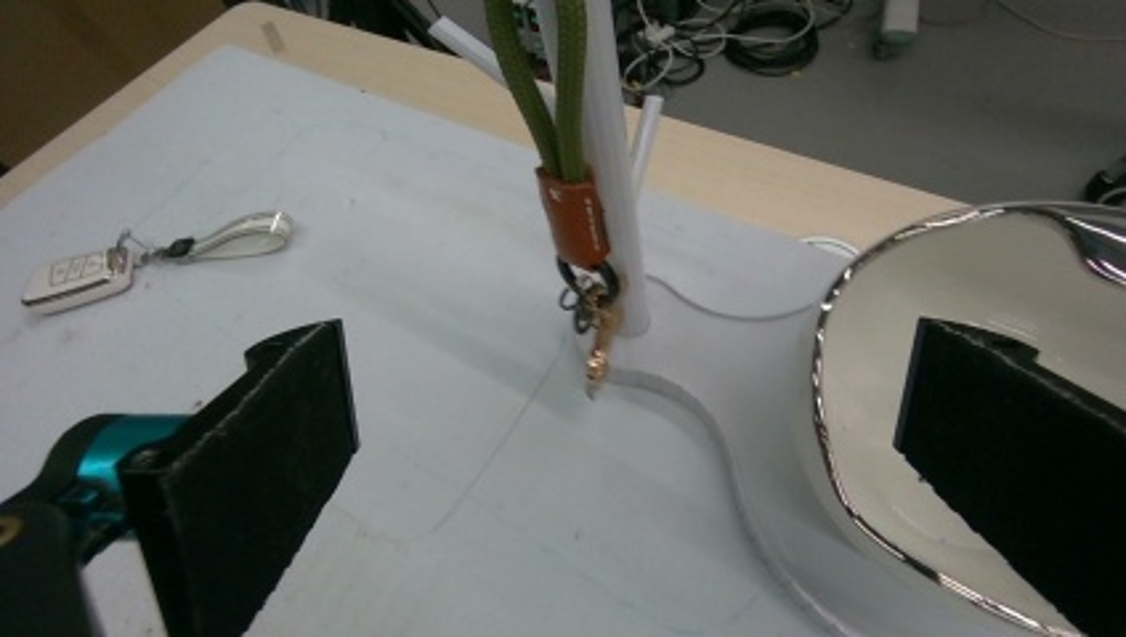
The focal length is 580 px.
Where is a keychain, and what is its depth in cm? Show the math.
Location: (73, 282)
Edges: (25, 290), (288, 216)
Apparent size = sqrt((288 - 25)**2 + (290 - 216)**2) = 273 px
True size ~ 18.0 cm
Depth = focal length * true size / apparent size = 580 * 18.0 / 273 = 38.2 cm
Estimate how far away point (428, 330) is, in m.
0.32
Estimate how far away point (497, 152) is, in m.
0.39
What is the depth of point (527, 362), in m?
0.30
